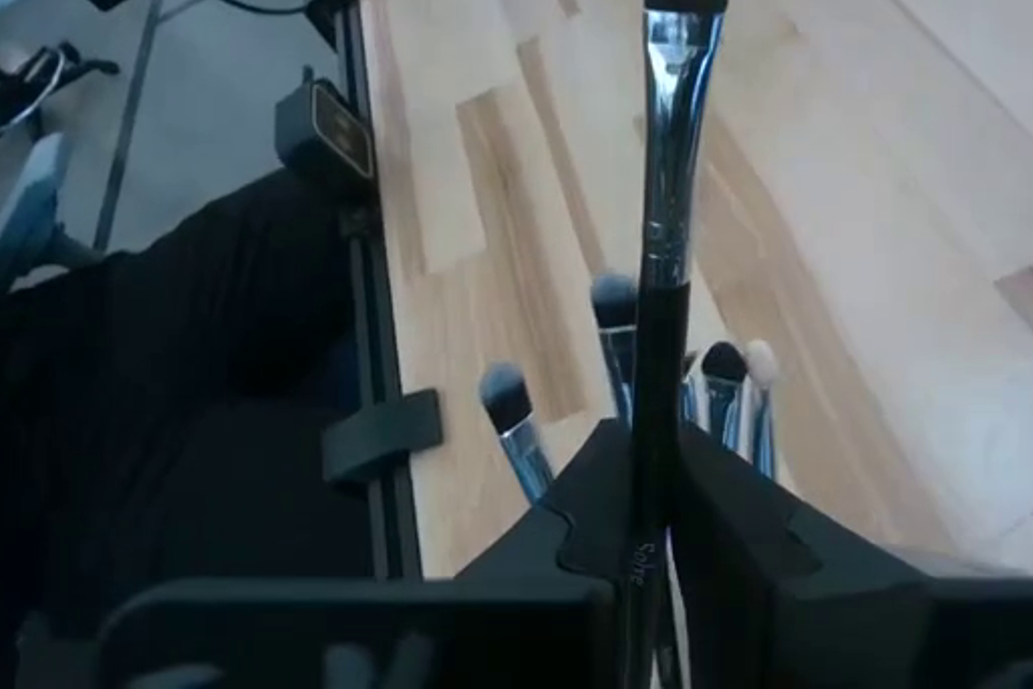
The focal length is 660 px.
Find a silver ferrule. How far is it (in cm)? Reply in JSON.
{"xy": [685, 35], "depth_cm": 7.5}
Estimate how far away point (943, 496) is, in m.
0.202
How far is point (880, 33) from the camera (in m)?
0.296
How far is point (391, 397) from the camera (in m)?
0.296
